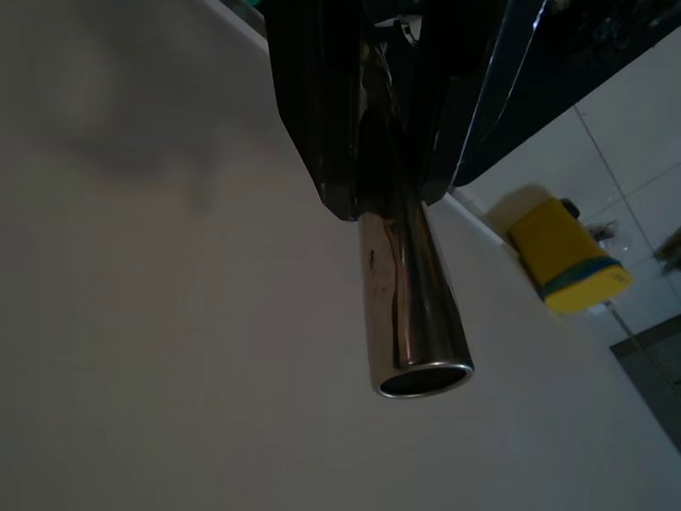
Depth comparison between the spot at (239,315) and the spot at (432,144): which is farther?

The spot at (239,315).

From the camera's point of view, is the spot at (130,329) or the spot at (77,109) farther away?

That's the spot at (77,109).

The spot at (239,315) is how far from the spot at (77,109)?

~20 cm

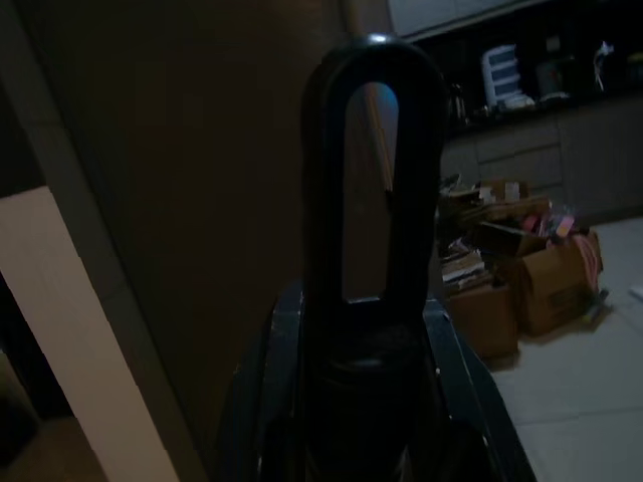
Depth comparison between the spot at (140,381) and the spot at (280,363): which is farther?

The spot at (140,381).

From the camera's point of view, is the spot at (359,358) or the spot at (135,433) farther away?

That's the spot at (135,433).

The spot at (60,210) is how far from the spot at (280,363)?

~66 cm

